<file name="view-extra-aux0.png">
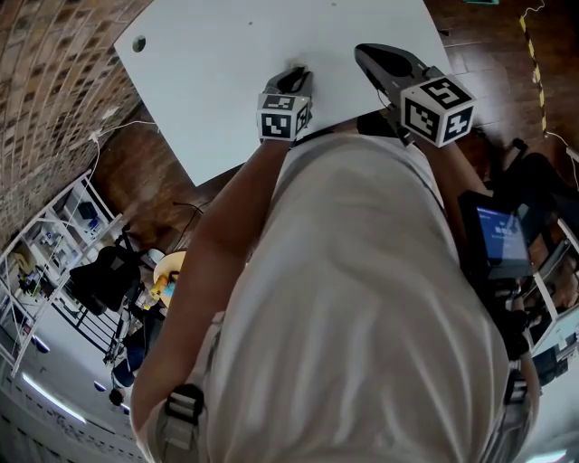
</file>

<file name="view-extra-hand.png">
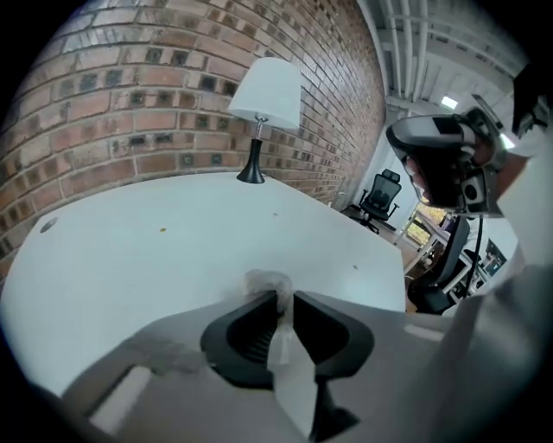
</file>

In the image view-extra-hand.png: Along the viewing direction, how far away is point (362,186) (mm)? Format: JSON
{"estimate_mm": 2668}
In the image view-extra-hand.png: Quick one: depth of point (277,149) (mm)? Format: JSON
{"estimate_mm": 574}
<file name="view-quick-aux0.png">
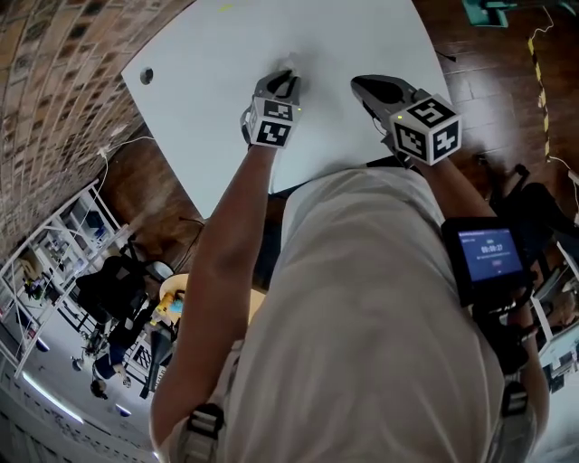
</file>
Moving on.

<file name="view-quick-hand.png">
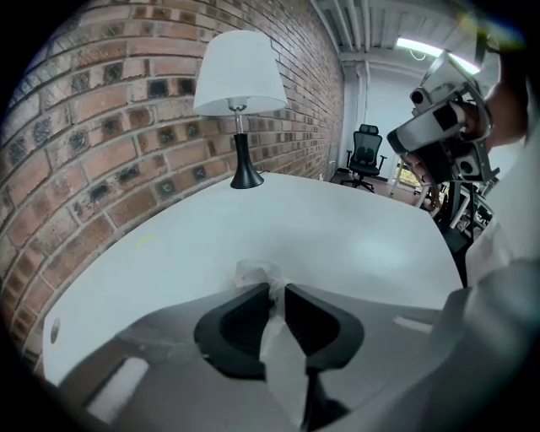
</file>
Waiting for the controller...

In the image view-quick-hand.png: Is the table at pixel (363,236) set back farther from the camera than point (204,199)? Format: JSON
{"estimate": false}
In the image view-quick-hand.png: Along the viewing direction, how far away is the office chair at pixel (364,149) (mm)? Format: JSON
{"estimate_mm": 1782}
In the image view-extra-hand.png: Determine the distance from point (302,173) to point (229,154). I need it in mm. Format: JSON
{"estimate_mm": 527}
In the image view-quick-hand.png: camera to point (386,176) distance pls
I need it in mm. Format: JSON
{"estimate_mm": 2295}
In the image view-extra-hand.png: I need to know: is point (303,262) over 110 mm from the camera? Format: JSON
{"estimate": true}
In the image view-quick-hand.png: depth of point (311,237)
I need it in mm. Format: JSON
{"estimate_mm": 175}
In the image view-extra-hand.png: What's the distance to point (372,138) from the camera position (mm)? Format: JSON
{"estimate_mm": 1728}
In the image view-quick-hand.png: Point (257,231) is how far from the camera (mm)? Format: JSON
{"estimate_mm": 190}
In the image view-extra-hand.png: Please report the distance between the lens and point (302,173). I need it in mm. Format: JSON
{"estimate_mm": 825}
